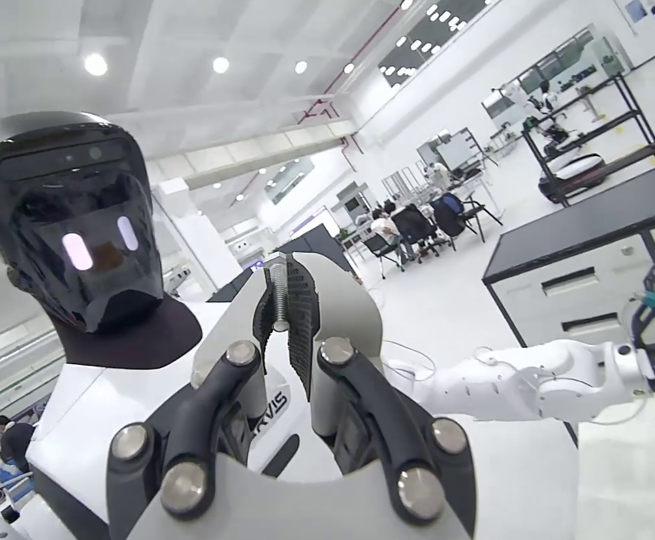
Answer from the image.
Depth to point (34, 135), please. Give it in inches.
9.5 in.

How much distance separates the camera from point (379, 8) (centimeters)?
492.5 cm.

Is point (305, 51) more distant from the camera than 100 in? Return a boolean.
True

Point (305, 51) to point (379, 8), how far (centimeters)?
136.6 cm.

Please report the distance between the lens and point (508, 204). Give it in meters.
4.356 m.

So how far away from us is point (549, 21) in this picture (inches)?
171.3 in.

